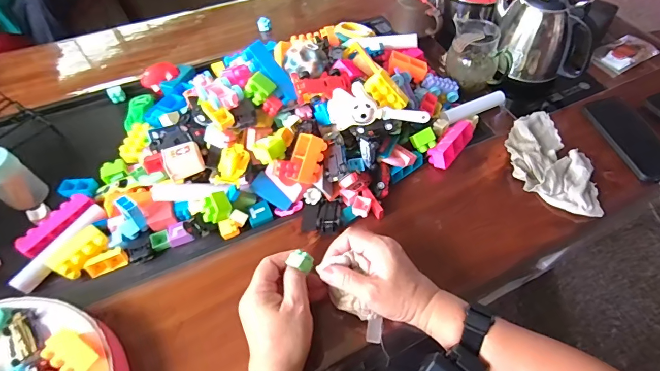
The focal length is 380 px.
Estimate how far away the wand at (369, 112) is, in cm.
50.0
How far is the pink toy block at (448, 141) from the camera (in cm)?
57.2
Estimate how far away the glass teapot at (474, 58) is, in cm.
63.2
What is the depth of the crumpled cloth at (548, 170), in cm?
56.0
